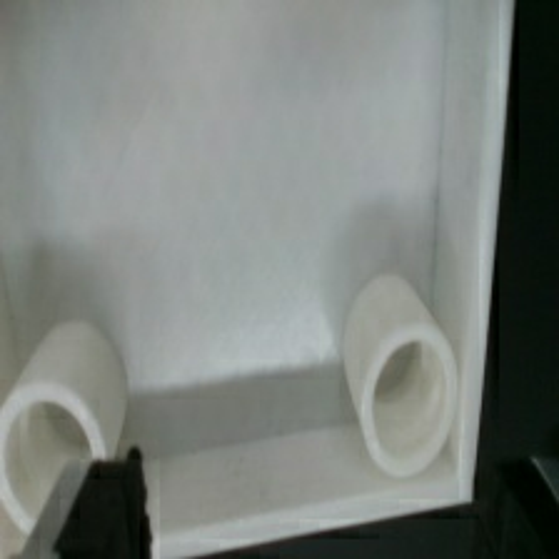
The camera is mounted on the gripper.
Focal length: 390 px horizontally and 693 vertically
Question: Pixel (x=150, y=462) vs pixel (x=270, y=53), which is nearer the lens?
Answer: Pixel (x=270, y=53).

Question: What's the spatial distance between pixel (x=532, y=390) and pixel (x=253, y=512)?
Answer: 12.7 centimetres.

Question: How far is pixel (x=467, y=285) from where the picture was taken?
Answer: 14.2 centimetres.

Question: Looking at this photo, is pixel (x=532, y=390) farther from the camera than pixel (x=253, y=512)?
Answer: Yep.

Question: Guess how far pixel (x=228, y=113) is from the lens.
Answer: 13.5 centimetres.

